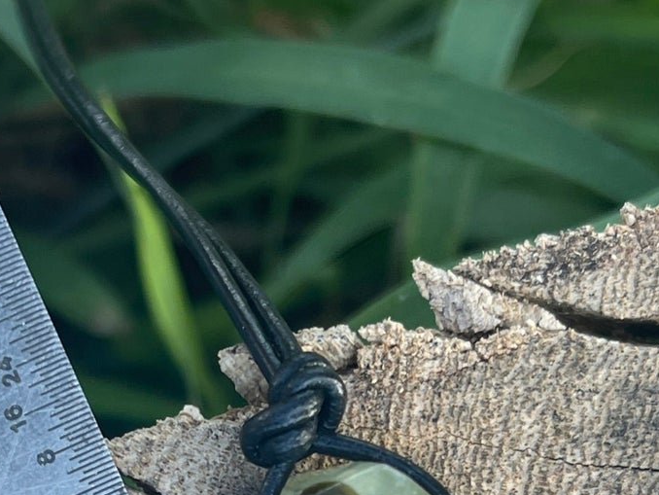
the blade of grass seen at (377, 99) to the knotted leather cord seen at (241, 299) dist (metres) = 0.038
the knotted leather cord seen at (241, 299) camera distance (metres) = 0.117
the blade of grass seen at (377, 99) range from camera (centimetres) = 14.6
